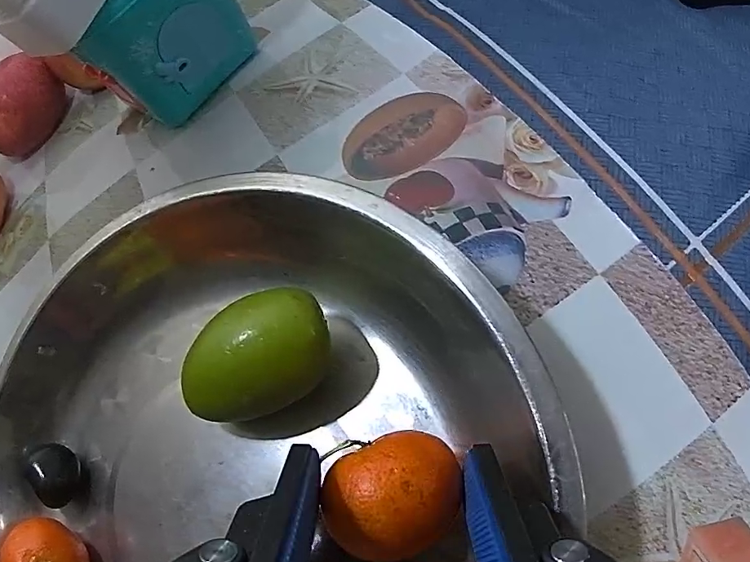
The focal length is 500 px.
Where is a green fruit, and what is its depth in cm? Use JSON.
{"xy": [258, 356], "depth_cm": 14.3}
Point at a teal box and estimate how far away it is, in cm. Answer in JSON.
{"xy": [172, 33], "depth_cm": 18.8}
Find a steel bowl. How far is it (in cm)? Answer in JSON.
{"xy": [430, 349], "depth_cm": 15.1}
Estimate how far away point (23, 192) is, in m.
0.264
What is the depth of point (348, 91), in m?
0.207
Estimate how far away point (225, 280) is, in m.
0.184
